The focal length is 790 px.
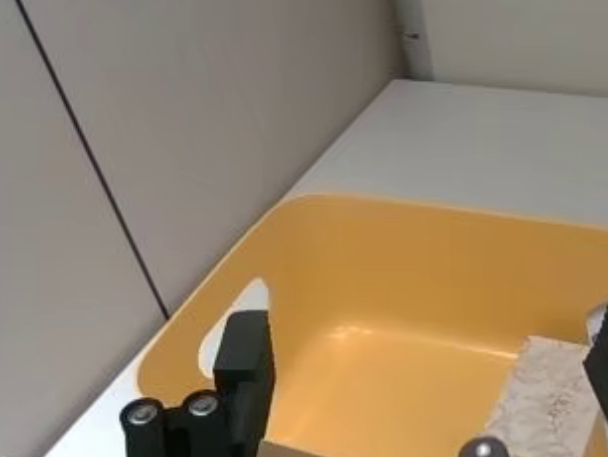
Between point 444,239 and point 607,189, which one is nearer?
point 444,239

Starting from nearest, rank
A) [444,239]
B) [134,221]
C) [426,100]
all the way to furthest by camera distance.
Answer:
1. [444,239]
2. [134,221]
3. [426,100]

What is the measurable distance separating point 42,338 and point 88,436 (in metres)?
0.08

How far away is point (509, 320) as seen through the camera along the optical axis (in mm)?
552

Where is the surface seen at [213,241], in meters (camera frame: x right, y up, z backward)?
(-0.080, -0.012, -0.737)

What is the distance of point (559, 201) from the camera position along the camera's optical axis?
73.6 centimetres

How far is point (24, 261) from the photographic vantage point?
551mm

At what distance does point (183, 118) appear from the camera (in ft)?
2.21

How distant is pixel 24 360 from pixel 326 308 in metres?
0.21

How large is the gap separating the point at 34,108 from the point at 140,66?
0.10m

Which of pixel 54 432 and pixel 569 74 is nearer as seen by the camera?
pixel 54 432

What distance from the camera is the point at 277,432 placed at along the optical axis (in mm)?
542

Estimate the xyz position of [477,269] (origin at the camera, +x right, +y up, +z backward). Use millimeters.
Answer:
(122, -28, -536)

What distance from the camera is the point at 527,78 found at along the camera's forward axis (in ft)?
3.01

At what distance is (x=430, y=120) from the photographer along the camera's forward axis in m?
0.90

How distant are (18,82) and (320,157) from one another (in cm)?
40.4

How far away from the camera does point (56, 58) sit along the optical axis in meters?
0.55

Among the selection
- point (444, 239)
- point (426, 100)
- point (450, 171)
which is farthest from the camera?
point (426, 100)

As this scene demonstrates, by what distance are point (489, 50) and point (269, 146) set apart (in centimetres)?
31.2

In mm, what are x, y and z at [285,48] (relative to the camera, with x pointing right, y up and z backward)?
(-16, 178, -793)

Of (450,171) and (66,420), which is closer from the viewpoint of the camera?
(66,420)

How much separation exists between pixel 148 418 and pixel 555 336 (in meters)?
0.44

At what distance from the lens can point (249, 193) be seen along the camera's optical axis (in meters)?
0.78
